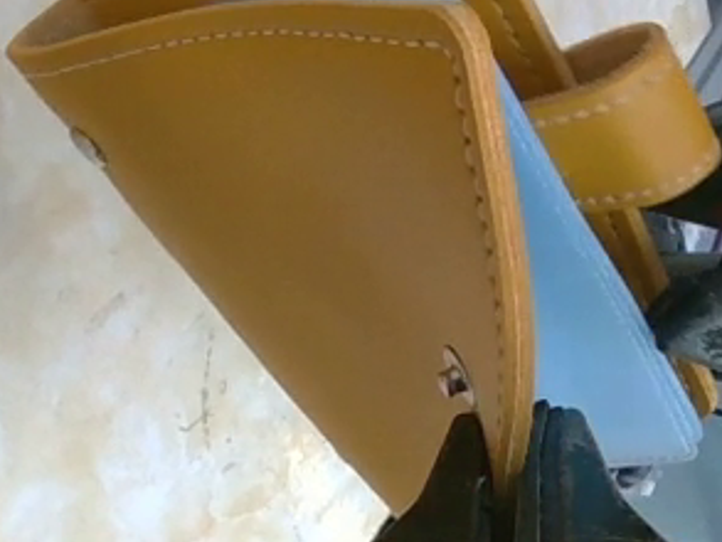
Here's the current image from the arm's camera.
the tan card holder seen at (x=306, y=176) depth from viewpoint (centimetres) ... 14
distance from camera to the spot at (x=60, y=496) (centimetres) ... 27
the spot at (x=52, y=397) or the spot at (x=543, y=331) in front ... spot at (x=543, y=331)
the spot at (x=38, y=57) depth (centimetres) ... 16
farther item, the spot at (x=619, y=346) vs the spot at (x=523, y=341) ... spot at (x=619, y=346)
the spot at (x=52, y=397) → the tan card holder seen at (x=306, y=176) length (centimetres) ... 15
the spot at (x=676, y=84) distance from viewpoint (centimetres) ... 14
